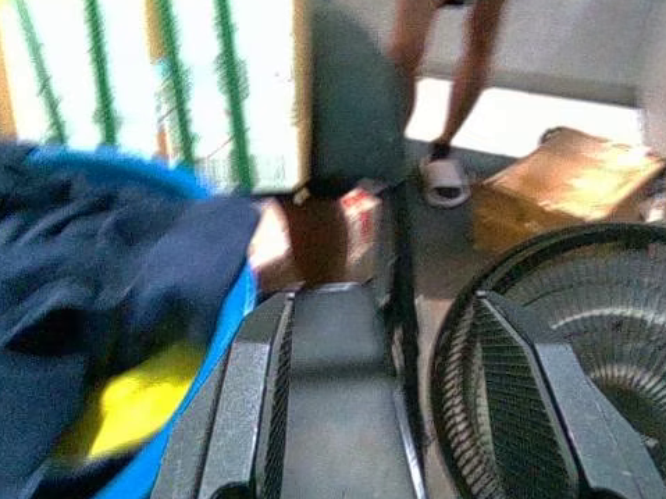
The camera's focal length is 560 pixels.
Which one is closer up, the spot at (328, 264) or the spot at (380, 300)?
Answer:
the spot at (380, 300)
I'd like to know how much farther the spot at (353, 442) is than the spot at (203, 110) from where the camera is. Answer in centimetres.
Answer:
10.1 centimeters
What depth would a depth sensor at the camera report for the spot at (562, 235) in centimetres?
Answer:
46.6 centimeters
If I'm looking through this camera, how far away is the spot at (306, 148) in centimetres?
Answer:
45.0 centimeters
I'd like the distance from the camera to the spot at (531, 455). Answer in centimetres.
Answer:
8.3 centimeters
